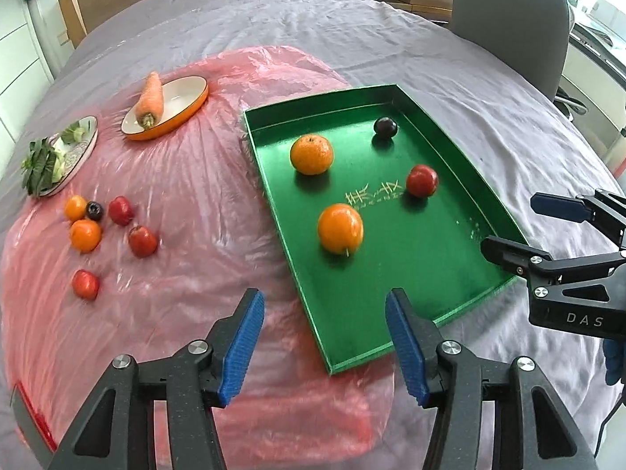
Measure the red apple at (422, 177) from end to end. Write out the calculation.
Real size ~ 3.5 cm
Opposite edges: (416, 198), (427, 165)
Size in the image = sqrt((427 - 416)**2 + (198 - 165)**2) = 35 px
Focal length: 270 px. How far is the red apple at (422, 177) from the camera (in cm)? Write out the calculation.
Distance = focal length * real size / size in the image = 270 * 3.5 / 35 = 27.0 cm
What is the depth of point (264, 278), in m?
0.227
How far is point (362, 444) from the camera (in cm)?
13.9
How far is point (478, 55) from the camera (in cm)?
49.6
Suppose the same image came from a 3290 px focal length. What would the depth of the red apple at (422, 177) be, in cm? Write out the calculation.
Distance = focal length * real size / size in the image = 3290 * 3.5 / 35 = 329.0 cm
